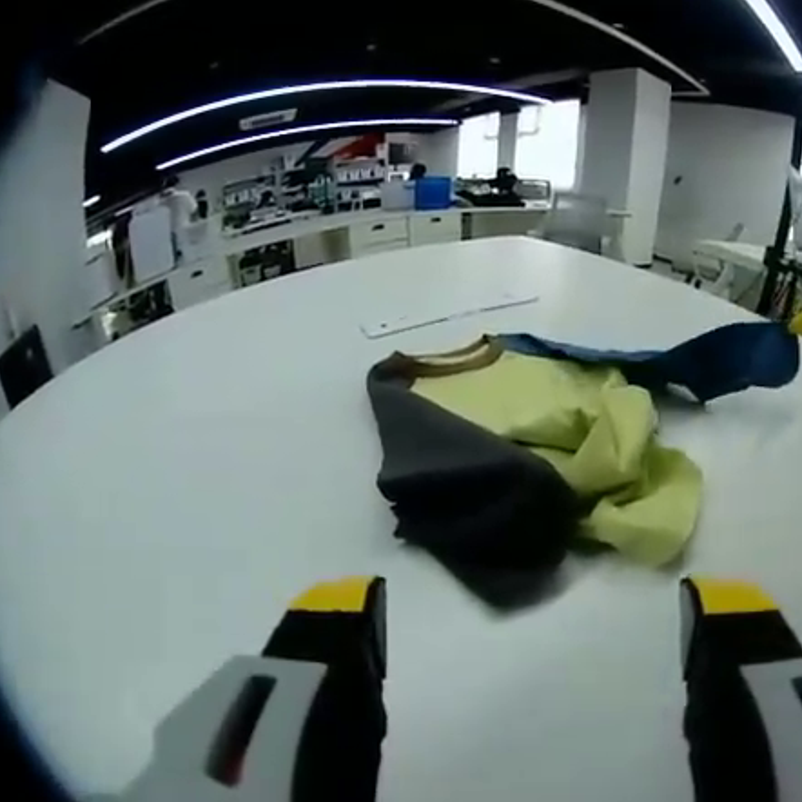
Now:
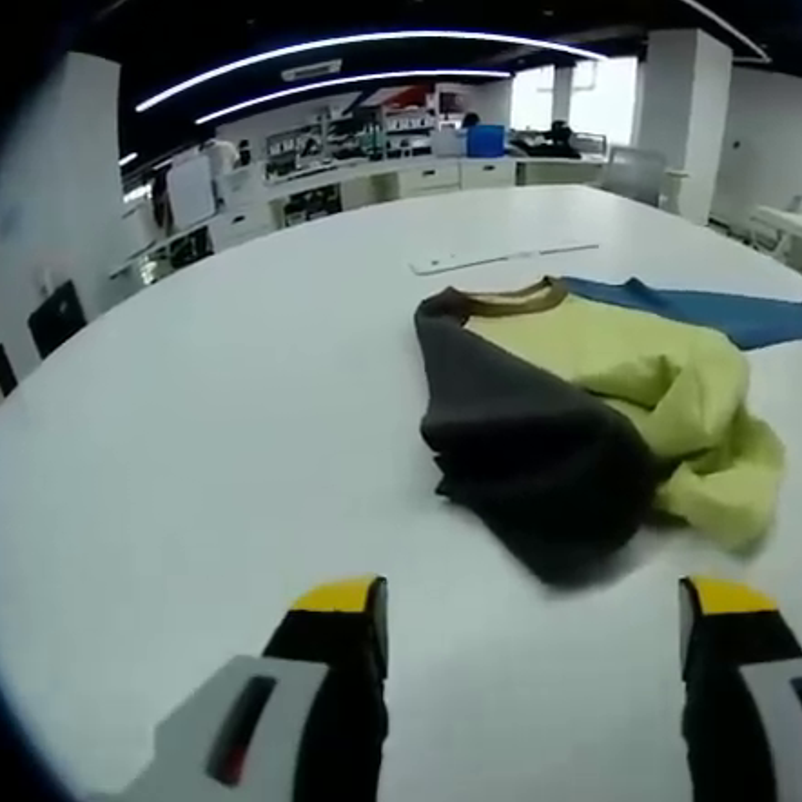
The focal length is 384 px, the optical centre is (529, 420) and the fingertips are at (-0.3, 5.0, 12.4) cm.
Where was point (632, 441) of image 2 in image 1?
[555, 483]
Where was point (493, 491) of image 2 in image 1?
[442, 532]
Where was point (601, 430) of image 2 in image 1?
[528, 476]
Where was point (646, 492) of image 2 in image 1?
[570, 525]
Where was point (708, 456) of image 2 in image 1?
[627, 489]
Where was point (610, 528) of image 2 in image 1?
[542, 557]
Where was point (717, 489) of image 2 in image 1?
[636, 516]
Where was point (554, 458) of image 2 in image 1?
[489, 501]
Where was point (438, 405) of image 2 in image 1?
[391, 462]
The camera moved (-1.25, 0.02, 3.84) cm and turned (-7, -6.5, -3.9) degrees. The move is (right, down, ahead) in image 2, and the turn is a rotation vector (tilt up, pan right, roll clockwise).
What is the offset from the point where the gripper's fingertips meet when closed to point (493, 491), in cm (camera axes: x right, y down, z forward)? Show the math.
In image 1: (442, 532)
Lens distortion: too large to triangulate
Estimated depth ≈ 19.4 cm
Right of the camera = (x - centre x) · depth / focal length = (493 - 529) · 19.4 / 384 = -1.8 cm
Down from the camera = (y - centre y) · depth / focal length = (491 - 420) · 19.4 / 384 = 3.6 cm
From the fingertips = (right, down, depth) - fingertips = (-1.8, 3.6, 19.4) - (-0.3, 5.0, 12.4) = (-1.5, -1.4, 7.0) cm
Is that point where the fingertips would close? no
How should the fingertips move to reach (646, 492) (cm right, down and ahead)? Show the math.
In image 1: (570, 525)
Lens distortion: too large to triangulate
Estimated depth ≈ 18.2 cm
Right of the camera ≈ 5.9 cm
Down from the camera ≈ 3.6 cm
From the fingertips = (right, down, depth) - fingertips = (5.9, 3.6, 18.2) - (-0.3, 5.0, 12.4) = (6.2, -1.4, 5.8) cm
Is that point where the fingertips would close? no
